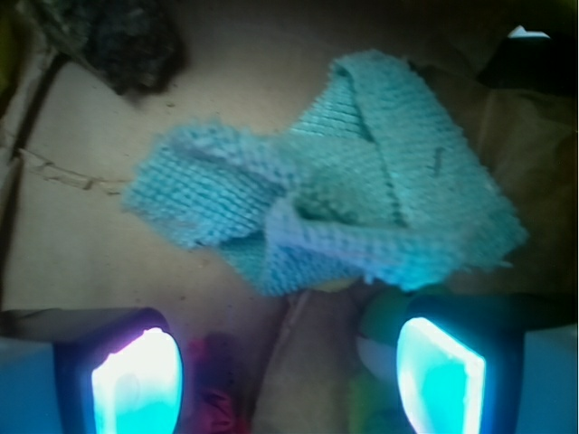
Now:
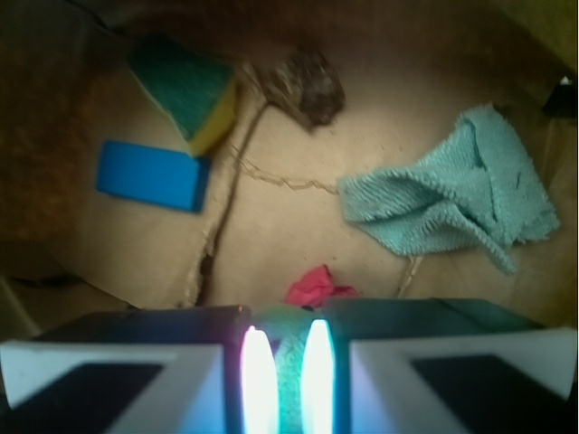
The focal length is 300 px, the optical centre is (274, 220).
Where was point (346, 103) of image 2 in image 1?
[189, 57]
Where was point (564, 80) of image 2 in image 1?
[517, 32]
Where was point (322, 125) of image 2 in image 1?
[152, 92]
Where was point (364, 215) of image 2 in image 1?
[214, 239]
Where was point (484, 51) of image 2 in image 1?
out of view
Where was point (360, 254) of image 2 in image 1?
[220, 292]
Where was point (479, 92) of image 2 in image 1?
[390, 48]
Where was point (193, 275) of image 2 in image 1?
out of view
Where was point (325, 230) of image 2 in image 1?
[165, 258]
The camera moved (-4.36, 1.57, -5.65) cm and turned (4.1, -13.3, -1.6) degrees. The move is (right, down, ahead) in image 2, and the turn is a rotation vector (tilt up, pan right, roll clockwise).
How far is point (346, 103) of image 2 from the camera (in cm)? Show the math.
Same point in image 1: (189, 57)
Lens distortion: small
Without the rotation = (189, 57) rotated by (-4.1, 13.3, 1.6) degrees = (266, 88)
Parallax in x = 266 − 346 = -80 px
Pixels from centre = 266 − 274 = -8 px
Depth = (focal length × move right − pixels from centre × move ahead) / parallax = (300 × (-4.36) − (-8) × (-5.65)) / (-80) = (-1308 − 45.2) / (-80) = -1353.2 / (-80) = 16.9 cm
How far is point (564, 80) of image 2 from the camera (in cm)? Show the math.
Same point in image 1: (517, 32)
Lens distortion: too large to triangulate
Depth ≈ 12.5 cm
